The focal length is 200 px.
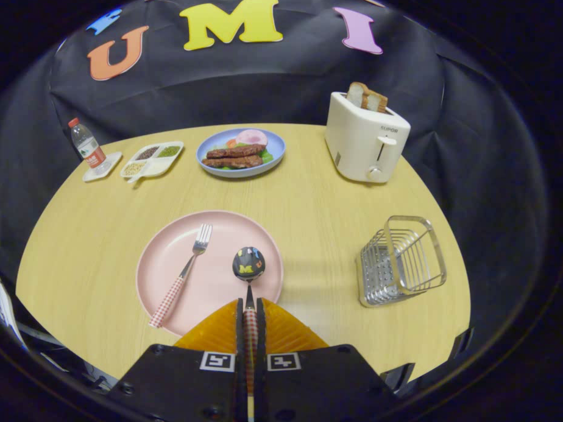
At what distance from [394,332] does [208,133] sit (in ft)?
2.354

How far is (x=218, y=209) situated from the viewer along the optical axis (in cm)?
33.9

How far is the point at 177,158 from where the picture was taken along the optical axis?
45.2 centimetres

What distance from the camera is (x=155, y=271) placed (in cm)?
23.3

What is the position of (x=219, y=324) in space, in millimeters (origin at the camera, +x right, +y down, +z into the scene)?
(-34, 76, 92)

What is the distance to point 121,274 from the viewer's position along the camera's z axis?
0.733ft

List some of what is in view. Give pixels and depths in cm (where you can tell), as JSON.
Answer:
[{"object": "spoon", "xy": [248, 269]}, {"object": "wire holder", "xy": [401, 261]}, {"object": "fork", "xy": [182, 276], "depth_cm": 22.7}, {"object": "pink plate", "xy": [219, 228], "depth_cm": 29.8}]

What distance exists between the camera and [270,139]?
0.475 meters

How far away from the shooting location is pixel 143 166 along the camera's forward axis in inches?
15.58

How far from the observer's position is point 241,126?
572 millimetres

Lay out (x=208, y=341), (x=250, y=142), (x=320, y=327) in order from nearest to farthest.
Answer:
(x=208, y=341) < (x=320, y=327) < (x=250, y=142)

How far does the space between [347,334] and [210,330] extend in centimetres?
20.3

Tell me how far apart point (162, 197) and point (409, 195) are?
21.64 inches

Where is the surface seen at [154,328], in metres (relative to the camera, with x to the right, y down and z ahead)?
(-0.167, 0.185, 0.176)

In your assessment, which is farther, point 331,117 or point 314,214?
point 331,117

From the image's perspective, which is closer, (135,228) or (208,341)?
(208,341)

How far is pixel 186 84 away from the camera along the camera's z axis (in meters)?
0.492

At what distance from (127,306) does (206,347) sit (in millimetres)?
245
